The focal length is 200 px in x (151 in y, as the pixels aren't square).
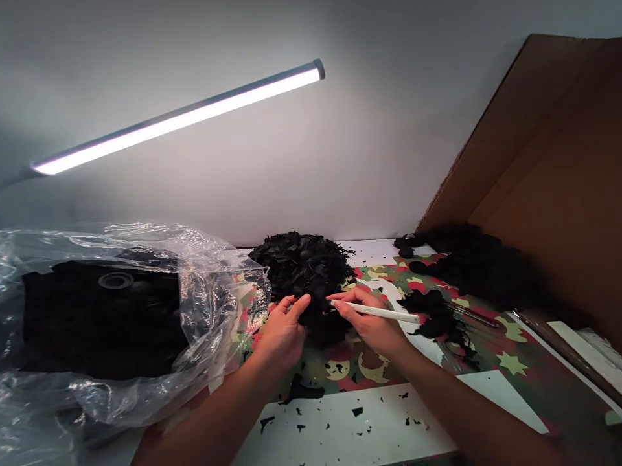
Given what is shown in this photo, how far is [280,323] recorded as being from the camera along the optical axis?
0.992ft

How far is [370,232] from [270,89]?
48.9cm

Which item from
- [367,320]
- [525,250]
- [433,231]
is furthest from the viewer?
[433,231]

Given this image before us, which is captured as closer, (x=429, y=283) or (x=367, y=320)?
(x=367, y=320)

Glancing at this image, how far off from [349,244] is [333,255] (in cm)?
9.8

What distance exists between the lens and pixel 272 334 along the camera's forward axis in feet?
0.941

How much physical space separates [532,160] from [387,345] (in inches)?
21.95

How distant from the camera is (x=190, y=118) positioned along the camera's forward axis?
239mm

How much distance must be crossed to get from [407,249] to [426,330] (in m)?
0.259

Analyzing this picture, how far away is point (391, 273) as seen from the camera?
49.8cm

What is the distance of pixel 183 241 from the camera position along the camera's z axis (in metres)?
0.377

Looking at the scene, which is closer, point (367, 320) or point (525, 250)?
point (367, 320)

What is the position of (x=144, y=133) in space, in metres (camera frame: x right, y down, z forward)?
(-0.194, -0.155, 0.243)

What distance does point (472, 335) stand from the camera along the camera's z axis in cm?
35.7

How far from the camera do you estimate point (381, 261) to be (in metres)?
0.538

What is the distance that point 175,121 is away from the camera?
23.9 cm

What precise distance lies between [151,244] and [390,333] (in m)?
0.416

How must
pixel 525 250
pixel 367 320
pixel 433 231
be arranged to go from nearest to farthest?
pixel 367 320 < pixel 525 250 < pixel 433 231

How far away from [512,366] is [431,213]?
1.422 ft

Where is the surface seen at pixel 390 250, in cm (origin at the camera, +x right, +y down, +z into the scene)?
(23.2, 6.9, 57.7)

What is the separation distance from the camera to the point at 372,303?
11.51 inches

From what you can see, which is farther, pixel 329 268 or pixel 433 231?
pixel 433 231

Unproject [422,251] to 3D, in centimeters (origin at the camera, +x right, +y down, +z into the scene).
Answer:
(32.4, 7.2, 56.8)
